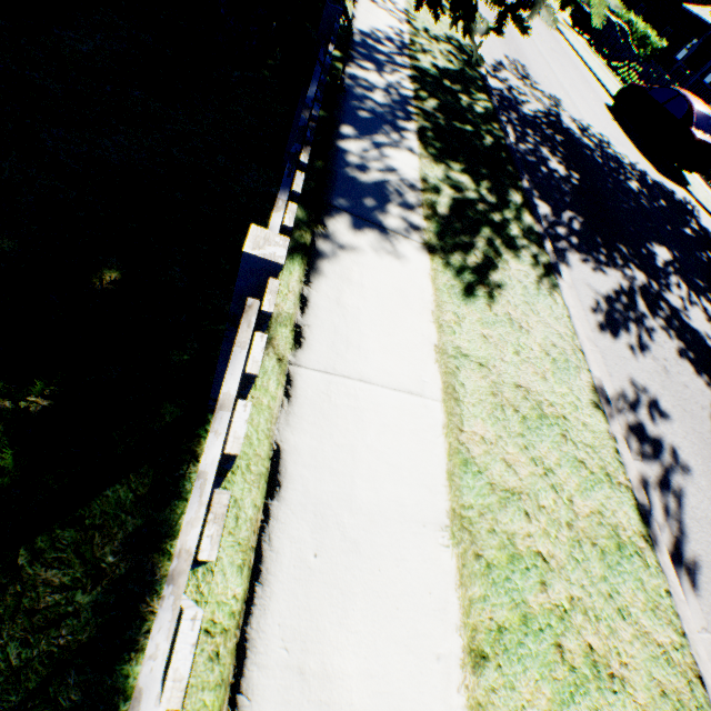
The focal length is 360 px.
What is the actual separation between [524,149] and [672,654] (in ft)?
25.3

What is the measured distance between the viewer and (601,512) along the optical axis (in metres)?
2.79

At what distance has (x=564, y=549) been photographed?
247 cm

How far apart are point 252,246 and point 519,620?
249 cm

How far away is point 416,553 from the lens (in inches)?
80.0

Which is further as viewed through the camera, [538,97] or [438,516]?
[538,97]

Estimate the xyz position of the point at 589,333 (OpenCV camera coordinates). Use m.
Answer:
(2.89, -0.27, 4.39)

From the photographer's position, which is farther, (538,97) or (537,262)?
(538,97)

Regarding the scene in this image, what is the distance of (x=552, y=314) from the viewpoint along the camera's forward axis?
158 inches

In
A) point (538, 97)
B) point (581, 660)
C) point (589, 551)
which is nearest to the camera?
point (581, 660)

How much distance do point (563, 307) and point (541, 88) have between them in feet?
33.6

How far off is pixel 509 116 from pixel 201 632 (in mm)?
9768

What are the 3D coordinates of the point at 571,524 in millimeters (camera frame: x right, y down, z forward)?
(1585, 1243, 2607)

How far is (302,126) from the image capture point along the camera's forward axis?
188cm

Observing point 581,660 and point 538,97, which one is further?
point 538,97

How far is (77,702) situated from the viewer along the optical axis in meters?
1.33

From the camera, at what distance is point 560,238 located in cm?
552

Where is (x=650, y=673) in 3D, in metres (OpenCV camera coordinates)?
(1.88, 2.03, 2.27)

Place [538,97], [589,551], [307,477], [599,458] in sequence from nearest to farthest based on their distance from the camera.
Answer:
1. [307,477]
2. [589,551]
3. [599,458]
4. [538,97]

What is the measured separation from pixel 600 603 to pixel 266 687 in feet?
7.25

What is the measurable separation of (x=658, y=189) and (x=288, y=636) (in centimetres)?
1388

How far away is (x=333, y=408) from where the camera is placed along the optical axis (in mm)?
2279

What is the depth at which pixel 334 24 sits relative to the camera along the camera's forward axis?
7.41 ft
